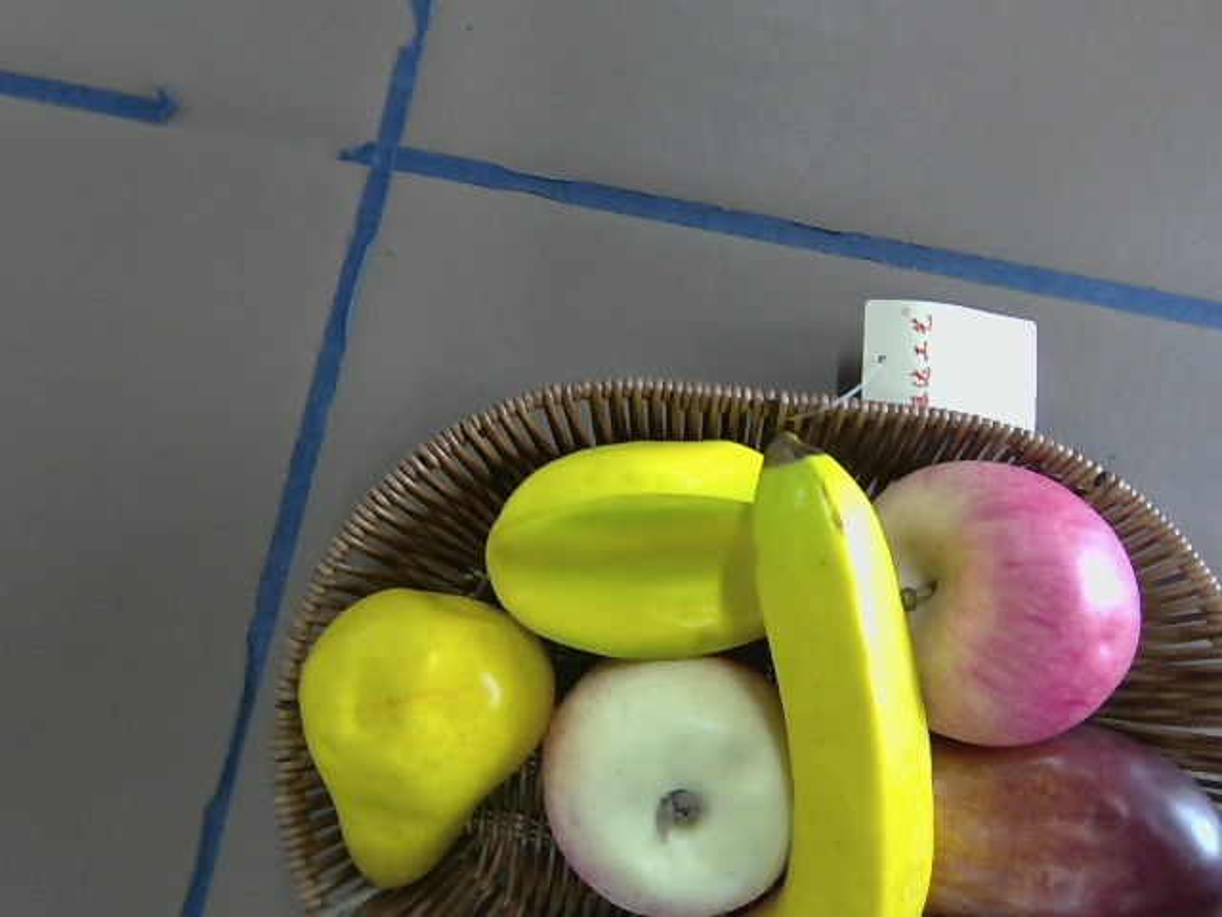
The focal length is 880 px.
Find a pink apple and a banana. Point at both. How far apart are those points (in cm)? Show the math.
Pink apple: at (1016, 574), depth: about 23.6 cm
Banana: at (825, 572), depth: about 22.7 cm
Gap in the image plane: about 5.3 cm
Depth gap = 23.6 - 22.7 = 0.9 cm
Distance = sqrt(gap in the image plane^2 + depth gap^2) = sqrt(5.3^2 + 0.9^2) = 5.4 cm
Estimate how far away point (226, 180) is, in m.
0.348
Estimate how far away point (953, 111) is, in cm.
33.8
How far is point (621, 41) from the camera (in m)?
0.346
